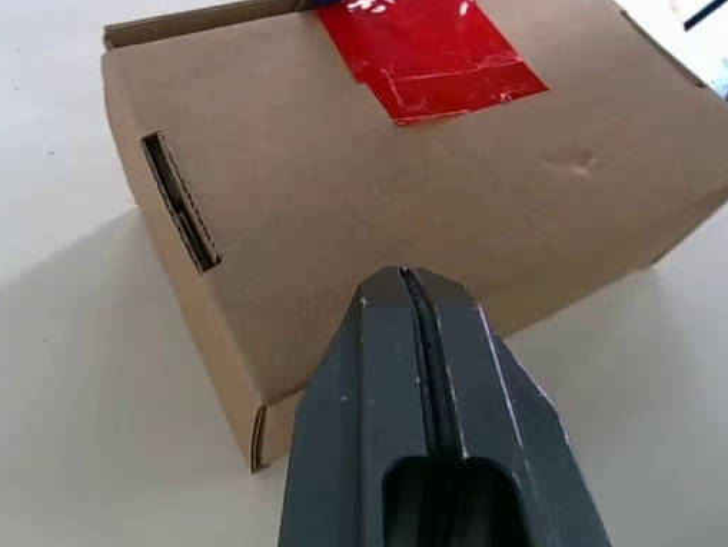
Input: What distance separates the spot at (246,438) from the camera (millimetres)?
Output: 110mm.
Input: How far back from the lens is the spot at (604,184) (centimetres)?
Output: Roughly 12.2cm.
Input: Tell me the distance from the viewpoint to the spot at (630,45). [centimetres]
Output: Around 14.8cm.
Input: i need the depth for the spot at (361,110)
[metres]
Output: Approximately 0.120m.
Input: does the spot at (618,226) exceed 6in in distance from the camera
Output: no
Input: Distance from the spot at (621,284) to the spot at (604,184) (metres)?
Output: Close to 0.053m.
